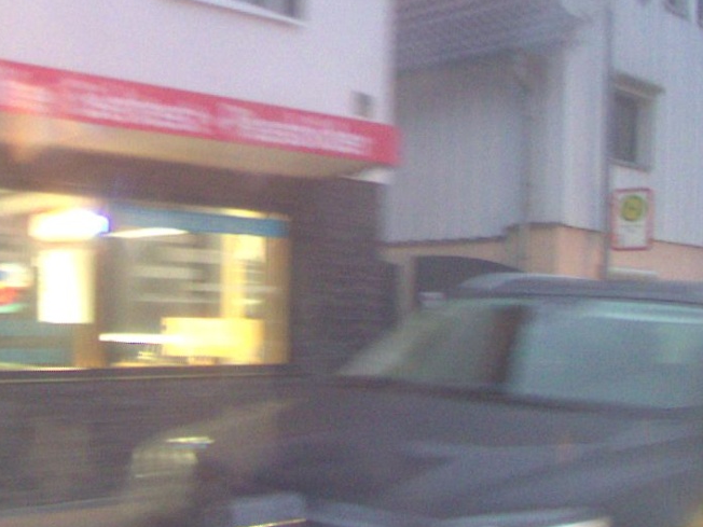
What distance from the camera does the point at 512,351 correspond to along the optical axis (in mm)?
5923

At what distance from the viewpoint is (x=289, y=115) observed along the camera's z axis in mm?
8317

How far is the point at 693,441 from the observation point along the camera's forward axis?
12.7 ft

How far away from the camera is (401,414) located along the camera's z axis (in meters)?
3.82

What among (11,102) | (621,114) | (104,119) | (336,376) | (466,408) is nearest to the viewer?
(466,408)

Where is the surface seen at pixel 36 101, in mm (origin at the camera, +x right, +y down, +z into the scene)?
(-1988, -1002, 6632)

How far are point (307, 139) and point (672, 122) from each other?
10387 mm

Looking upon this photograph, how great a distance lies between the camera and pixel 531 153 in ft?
50.3

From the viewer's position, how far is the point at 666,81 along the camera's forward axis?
17035mm

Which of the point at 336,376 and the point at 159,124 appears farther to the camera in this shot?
the point at 159,124

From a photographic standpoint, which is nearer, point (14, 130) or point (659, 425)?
point (659, 425)

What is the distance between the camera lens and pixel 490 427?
4019 millimetres

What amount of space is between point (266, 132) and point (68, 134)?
1.50m

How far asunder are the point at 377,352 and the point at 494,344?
38.1 inches

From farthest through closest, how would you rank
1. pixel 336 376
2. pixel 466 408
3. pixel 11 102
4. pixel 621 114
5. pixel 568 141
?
pixel 621 114, pixel 568 141, pixel 11 102, pixel 336 376, pixel 466 408

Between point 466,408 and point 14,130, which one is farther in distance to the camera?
point 14,130

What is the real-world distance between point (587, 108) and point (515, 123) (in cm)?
93

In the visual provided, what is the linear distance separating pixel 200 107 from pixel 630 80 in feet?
33.2

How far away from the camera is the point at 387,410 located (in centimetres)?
376

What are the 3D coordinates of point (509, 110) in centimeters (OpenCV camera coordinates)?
(202, -199, 1561)

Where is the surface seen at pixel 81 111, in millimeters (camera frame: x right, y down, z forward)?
(-1760, -970, 6896)

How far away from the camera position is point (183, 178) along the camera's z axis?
8.76m

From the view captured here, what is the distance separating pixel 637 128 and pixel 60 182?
36.9 ft
